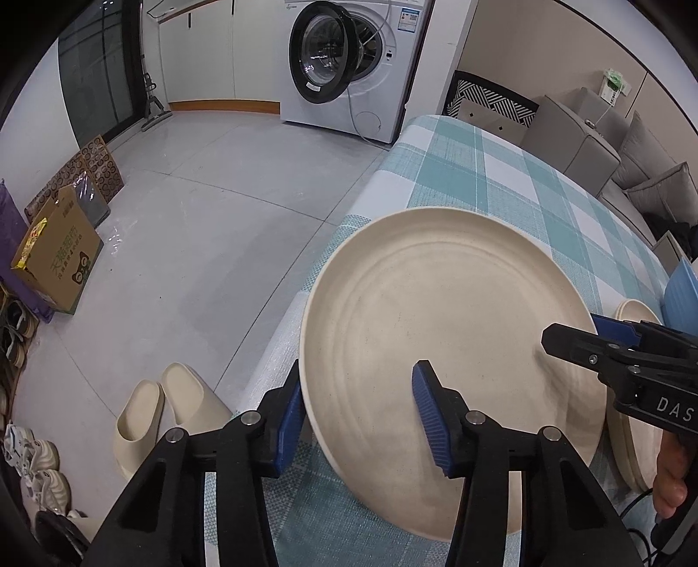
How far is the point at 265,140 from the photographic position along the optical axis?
3.468 ft

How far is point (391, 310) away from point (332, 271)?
39 millimetres

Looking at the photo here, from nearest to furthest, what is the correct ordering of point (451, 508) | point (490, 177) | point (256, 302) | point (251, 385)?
1. point (451, 508)
2. point (251, 385)
3. point (490, 177)
4. point (256, 302)

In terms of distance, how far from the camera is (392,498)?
95mm

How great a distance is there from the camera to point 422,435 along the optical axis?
0.115 meters

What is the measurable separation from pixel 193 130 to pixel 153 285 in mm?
1155

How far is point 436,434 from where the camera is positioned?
3.37 inches

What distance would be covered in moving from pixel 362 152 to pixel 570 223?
1.035m

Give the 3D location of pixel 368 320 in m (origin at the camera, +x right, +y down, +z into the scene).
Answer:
(0.004, 0.010, 0.141)

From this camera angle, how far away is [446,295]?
6.25 inches

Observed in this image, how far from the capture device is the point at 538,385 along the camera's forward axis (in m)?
0.139

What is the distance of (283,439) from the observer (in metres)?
0.074

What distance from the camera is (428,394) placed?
0.325ft

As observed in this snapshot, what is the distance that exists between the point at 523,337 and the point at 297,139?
1.286 meters

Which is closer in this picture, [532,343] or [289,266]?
[532,343]

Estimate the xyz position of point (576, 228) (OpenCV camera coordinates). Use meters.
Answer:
(0.282, -0.096, 0.255)

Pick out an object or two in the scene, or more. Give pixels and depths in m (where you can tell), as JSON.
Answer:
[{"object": "large cream plate", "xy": [436, 305], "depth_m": 0.155}, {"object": "cardboard box", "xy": [57, 257]}, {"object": "washing machine", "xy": [349, 65]}]

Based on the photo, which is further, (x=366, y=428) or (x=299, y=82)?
(x=299, y=82)
